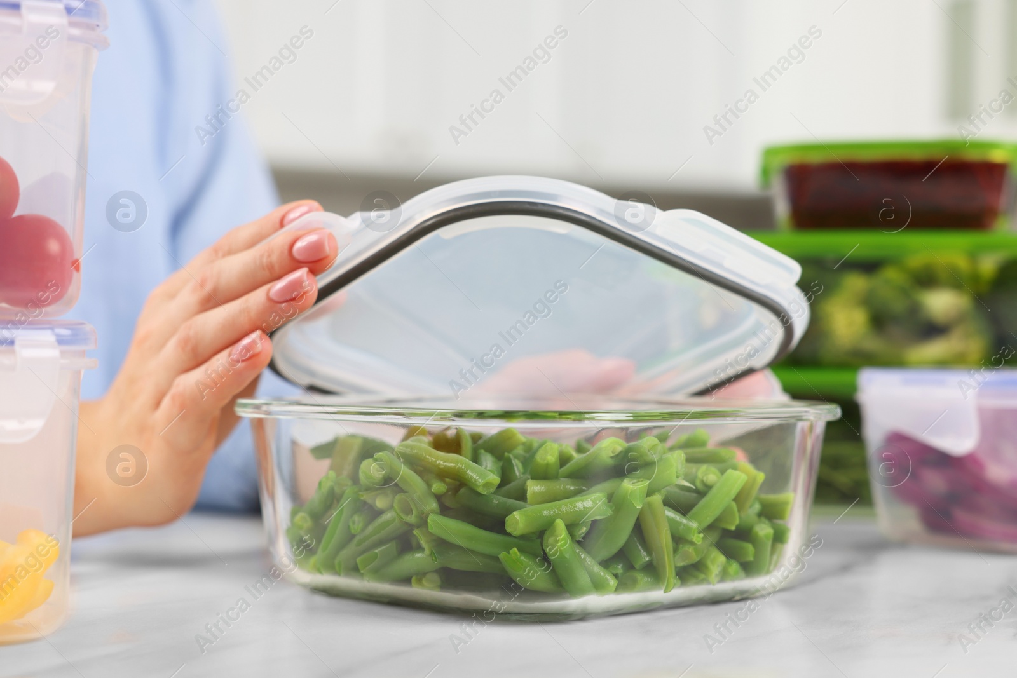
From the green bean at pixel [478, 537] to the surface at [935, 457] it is 0.286m.
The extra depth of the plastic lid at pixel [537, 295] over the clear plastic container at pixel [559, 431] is 0.091m.
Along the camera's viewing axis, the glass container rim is 0.458m out.
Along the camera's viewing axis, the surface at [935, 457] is 0.652m out.
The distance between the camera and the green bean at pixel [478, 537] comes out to 0.460m.
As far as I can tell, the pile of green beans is 0.456m from the camera.
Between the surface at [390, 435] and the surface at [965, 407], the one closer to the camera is the surface at [390, 435].
